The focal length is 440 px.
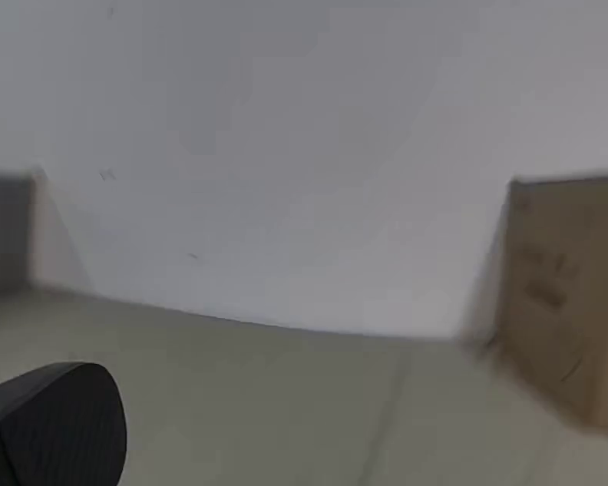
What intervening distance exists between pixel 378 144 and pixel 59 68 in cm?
111.7

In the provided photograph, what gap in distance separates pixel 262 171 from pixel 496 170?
708 millimetres

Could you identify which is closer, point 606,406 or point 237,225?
point 606,406

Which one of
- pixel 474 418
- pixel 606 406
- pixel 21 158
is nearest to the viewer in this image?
pixel 606 406

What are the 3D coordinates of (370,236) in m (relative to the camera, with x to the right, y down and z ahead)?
(0.194, -0.016, 1.279)

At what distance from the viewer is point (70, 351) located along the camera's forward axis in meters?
0.85

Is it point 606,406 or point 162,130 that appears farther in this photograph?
point 162,130

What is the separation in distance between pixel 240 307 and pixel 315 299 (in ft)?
0.74

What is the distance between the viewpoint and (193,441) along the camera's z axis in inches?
25.27

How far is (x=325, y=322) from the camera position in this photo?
51.77 inches

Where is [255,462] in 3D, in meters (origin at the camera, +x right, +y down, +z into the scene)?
(-0.079, 0.331, 0.615)

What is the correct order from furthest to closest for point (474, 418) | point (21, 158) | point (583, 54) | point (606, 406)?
point (21, 158)
point (583, 54)
point (474, 418)
point (606, 406)

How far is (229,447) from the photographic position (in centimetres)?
64.7

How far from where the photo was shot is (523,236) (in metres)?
1.10

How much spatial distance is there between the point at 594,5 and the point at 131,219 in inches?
67.54

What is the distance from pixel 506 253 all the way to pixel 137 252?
3.710 feet

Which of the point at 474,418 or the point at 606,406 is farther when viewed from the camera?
the point at 474,418

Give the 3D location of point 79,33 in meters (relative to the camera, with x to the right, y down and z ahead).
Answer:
(-0.802, -0.674, 1.272)

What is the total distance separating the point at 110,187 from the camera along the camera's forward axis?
1.32 meters

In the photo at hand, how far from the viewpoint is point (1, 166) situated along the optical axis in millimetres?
1330

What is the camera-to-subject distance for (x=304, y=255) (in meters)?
1.30

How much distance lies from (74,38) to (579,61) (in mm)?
1728

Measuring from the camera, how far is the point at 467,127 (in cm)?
121.6
